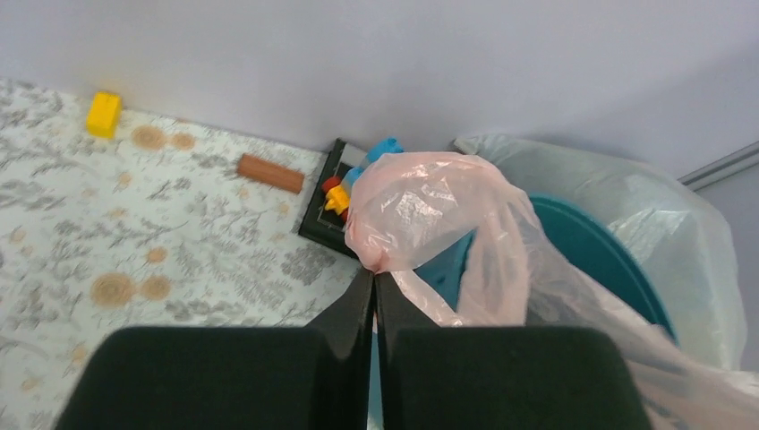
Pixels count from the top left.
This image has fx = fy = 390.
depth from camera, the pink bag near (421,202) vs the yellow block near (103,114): closer
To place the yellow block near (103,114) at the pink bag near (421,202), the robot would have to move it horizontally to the right in the image.
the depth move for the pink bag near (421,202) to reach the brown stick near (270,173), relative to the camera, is farther
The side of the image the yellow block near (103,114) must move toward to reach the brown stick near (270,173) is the right.
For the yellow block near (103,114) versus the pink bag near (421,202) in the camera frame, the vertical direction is up.
